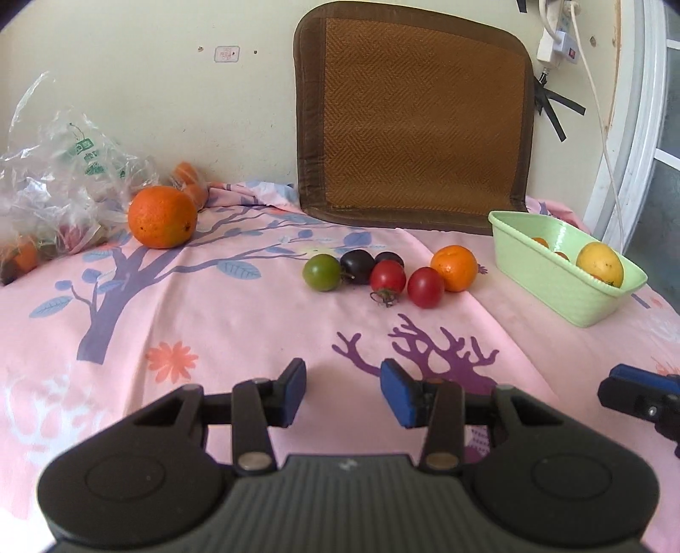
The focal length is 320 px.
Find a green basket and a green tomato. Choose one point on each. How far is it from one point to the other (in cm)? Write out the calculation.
Green basket: pixel (582, 298), depth: about 21.9 cm
Green tomato: pixel (322, 271), depth: about 22.6 cm
Offset in the image plane: about 22.1 cm
Depth offset = 22.6 - 21.9 = 0.7 cm
Total distance = sqrt(offset in the image plane^2 + depth offset^2) = sqrt(22.1^2 + 0.7^2) = 22.1 cm
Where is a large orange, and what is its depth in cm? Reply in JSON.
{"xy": [161, 214], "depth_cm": 24.4}
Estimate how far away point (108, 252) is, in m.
0.252
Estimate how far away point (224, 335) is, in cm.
18.5
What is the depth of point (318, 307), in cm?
22.2
